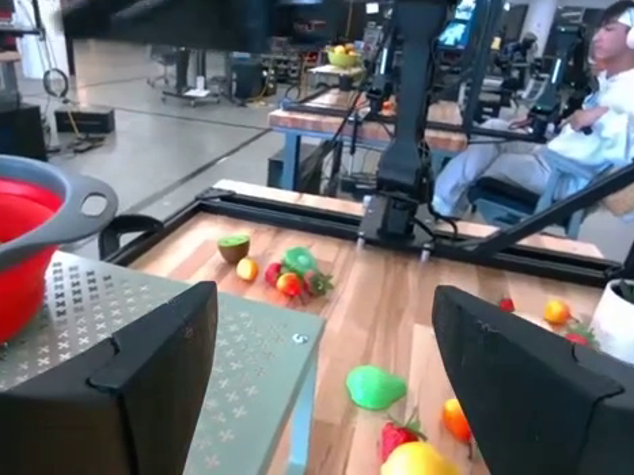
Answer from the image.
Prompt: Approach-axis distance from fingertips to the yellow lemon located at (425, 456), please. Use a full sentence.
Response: In the gripper's forward direction, the gap from the tips to the yellow lemon located at (425, 456) measures 0.165 metres.

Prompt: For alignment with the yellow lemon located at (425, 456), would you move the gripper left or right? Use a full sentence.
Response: The side of the gripper that the yellow lemon located at (425, 456) is on is the right.

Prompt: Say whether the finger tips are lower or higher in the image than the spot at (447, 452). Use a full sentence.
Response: In the image, the finger tips appear higher than the spot at (447, 452).

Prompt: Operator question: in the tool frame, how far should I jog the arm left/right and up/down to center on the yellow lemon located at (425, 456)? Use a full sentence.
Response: To center the yellow lemon located at (425, 456) on the tool axis, the gripper moves 0.099 metres to the right and 0.225 metres down.

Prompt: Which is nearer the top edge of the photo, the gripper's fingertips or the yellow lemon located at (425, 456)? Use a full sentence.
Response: The gripper's fingertips are closer to the top edge than the yellow lemon located at (425, 456).

